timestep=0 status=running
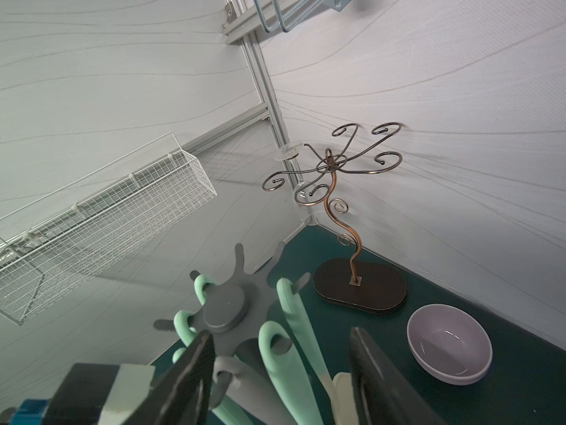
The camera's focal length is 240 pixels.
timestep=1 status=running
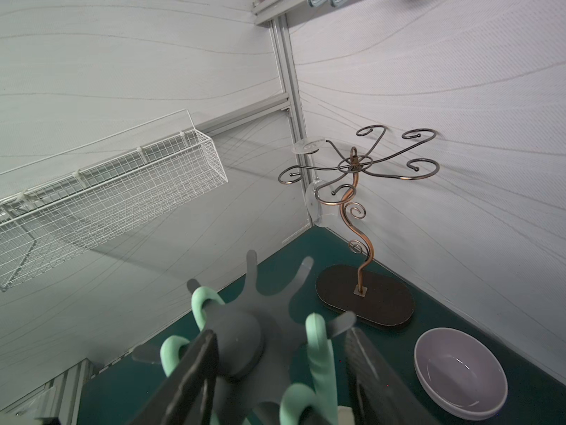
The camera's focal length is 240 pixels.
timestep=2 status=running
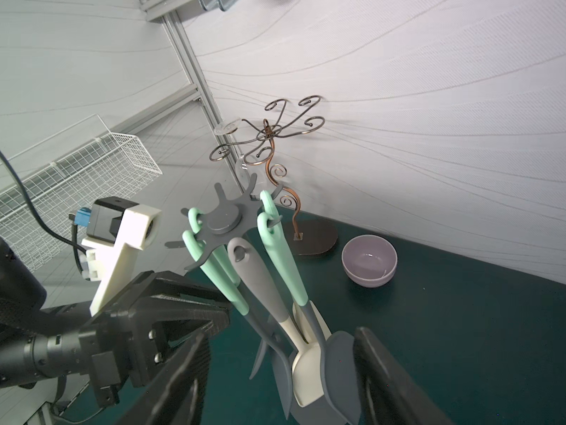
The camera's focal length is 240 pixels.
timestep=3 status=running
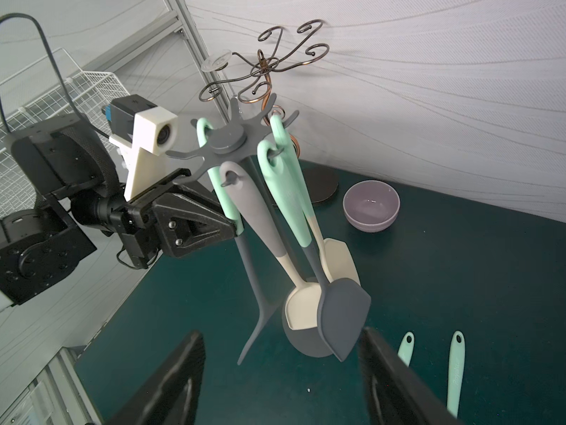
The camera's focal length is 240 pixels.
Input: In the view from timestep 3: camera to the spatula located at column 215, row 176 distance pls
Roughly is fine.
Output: 199 millimetres
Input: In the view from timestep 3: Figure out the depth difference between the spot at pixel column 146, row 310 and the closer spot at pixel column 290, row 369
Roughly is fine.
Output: 146 millimetres
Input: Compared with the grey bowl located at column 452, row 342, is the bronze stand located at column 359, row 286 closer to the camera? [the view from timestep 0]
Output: no
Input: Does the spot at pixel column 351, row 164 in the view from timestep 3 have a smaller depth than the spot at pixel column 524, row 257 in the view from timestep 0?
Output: no
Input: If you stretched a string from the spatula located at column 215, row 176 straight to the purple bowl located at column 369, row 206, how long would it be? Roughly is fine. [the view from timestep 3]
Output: 454 millimetres
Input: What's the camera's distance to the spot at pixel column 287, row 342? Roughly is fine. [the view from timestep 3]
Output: 472 millimetres
